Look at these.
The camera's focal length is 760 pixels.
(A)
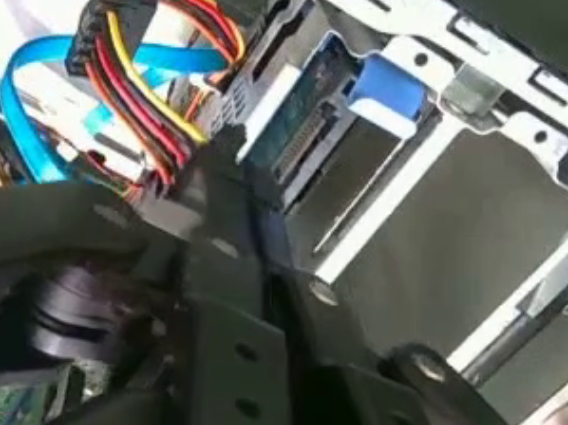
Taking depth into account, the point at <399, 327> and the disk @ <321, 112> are 4.8 in apart.
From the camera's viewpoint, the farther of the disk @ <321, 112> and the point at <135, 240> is the disk @ <321, 112>.
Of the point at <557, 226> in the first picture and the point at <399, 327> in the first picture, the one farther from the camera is the point at <399, 327> in the first picture.
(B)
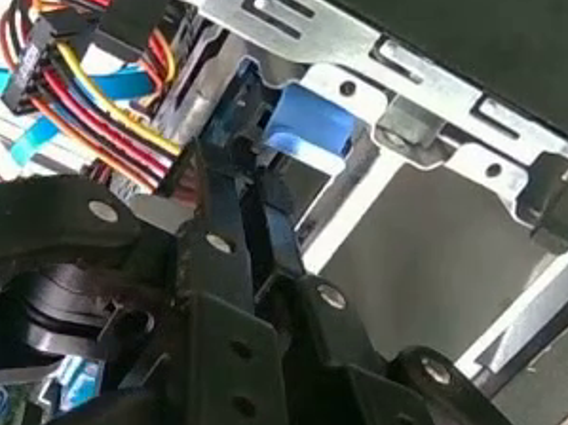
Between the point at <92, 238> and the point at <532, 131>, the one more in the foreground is the point at <92, 238>.
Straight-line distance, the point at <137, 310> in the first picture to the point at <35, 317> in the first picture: 0.6 in.
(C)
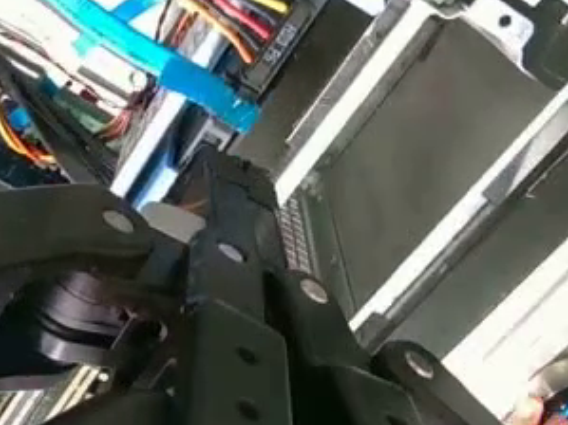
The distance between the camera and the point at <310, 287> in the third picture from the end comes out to 5.2 in.
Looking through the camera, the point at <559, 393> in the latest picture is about 17.7 in away.
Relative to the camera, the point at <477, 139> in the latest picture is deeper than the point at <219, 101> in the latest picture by 2.3 in.
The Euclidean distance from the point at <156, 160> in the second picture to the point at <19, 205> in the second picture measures 2.3 in.
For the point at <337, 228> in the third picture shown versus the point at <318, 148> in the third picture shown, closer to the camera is the point at <318, 148> in the third picture shown.
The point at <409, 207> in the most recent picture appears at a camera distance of 11.2 in.
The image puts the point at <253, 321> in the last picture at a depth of 3.9 in.
